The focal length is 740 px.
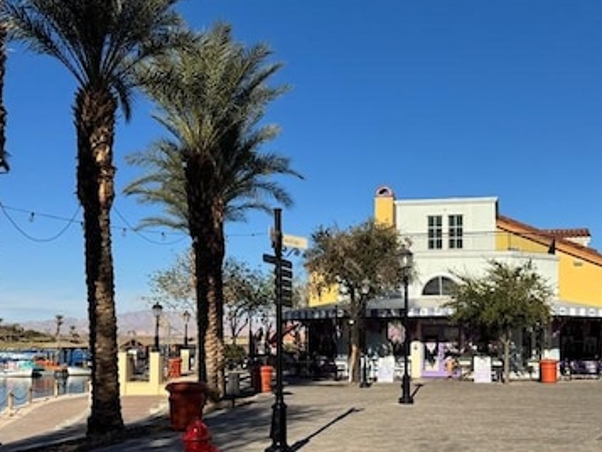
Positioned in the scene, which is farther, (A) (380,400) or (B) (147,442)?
(A) (380,400)

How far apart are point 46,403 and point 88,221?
1341 cm

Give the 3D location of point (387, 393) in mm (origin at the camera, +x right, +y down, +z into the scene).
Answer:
(2770, 5422, 23426)

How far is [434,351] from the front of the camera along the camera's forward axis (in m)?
31.7

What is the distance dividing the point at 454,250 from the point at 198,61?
16.7 meters

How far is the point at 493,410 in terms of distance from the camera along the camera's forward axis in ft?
57.3

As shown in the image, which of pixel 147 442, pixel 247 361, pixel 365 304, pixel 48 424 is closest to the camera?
pixel 147 442

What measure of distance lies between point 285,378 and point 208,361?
1254 cm

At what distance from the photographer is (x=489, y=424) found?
14.7 meters

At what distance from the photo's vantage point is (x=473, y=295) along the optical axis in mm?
27097

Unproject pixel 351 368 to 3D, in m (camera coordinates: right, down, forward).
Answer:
(2.03, 5.73, 29.36)

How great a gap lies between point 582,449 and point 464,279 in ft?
59.7

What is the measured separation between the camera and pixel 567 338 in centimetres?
3335

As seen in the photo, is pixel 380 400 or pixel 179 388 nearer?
pixel 179 388

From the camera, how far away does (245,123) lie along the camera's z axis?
23.2 meters

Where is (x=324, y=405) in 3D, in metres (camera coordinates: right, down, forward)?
(0.62, 4.72, 19.19)

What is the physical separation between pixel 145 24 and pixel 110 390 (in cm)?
728

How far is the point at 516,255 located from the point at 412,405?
14.7 meters

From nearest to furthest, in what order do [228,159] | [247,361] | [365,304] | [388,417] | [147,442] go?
[147,442], [388,417], [228,159], [365,304], [247,361]

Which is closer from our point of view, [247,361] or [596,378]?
[596,378]

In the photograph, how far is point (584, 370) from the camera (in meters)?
32.2

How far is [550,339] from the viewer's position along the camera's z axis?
3187 centimetres

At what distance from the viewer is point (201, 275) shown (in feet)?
68.6
